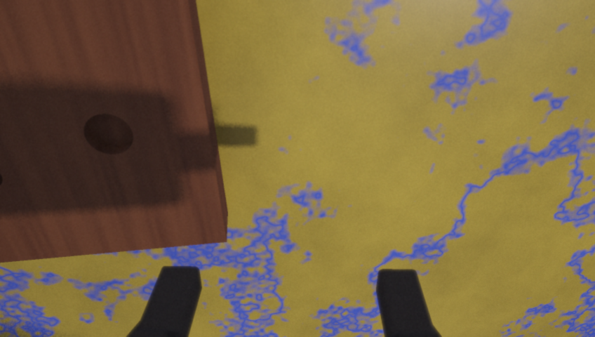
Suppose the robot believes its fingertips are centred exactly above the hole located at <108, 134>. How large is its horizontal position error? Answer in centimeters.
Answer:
About 6 centimetres
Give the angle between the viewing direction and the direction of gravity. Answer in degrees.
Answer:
About 35 deg
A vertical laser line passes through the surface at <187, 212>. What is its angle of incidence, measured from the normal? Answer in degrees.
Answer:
About 0 deg
